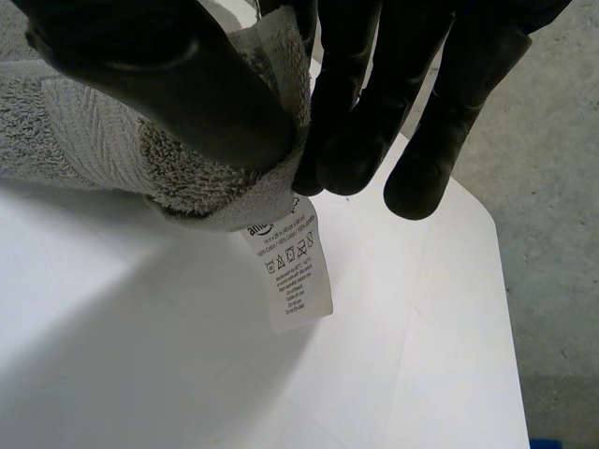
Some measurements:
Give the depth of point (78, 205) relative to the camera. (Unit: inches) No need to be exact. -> Depth: 7 inches.
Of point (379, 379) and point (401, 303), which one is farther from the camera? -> Looks like point (401, 303).
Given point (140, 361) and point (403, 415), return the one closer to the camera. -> Point (140, 361) is closest.
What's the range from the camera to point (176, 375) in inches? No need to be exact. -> 6 inches or so.
